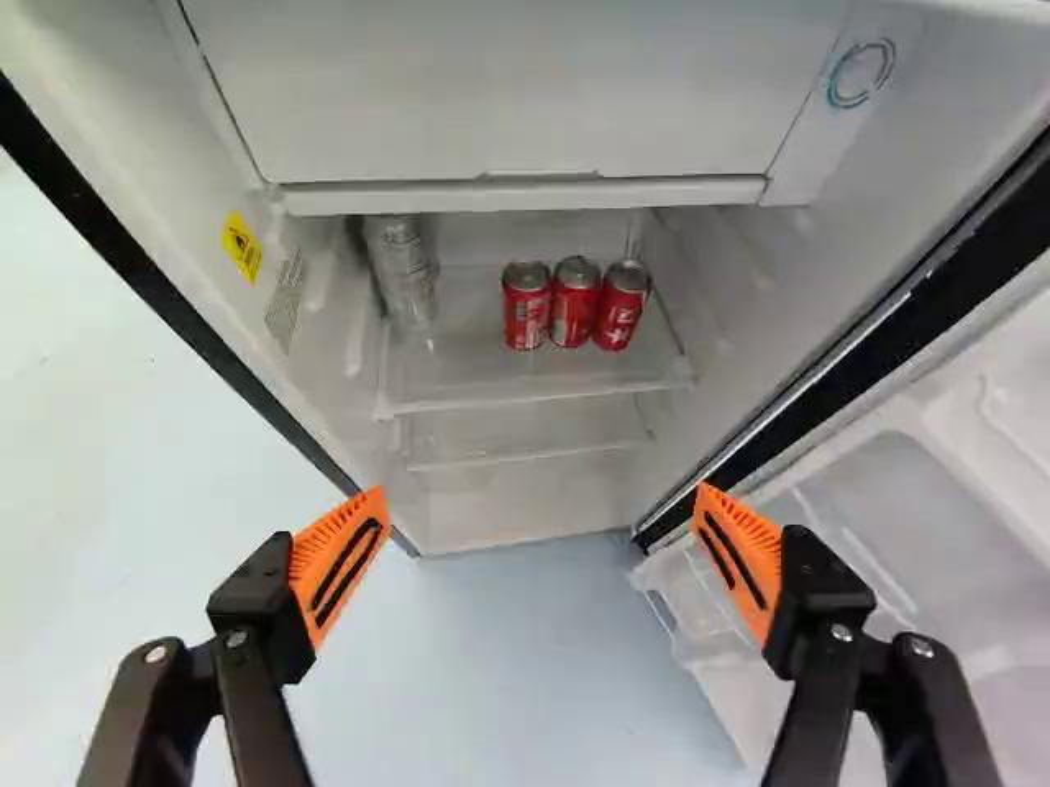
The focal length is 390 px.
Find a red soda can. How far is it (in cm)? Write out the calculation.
Position in the image: (578, 279)
Edges: (572, 347), (578, 257)
Size in pixels = √((578 - 572)² + (347 - 257)²) = 90 px
Real size ≈ 11.0 cm
Distance from the camera = focal length · real size / size in pixels = 390 · 11.0 / 90 = 47.7 cm
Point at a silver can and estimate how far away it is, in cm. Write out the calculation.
Position in the image: (399, 250)
Edges: (376, 278), (436, 260)
Size in pixels = √((436 - 376)² + (278 - 260)²) = 63 px
Real size ≈ 7.0 cm
Distance from the camera = focal length · real size / size in pixels = 390 · 7.0 / 63 = 43.3 cm
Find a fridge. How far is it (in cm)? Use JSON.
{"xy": [822, 171], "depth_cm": 28.1}
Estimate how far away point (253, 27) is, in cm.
17.0
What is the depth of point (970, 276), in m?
0.209
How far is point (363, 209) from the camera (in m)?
0.260
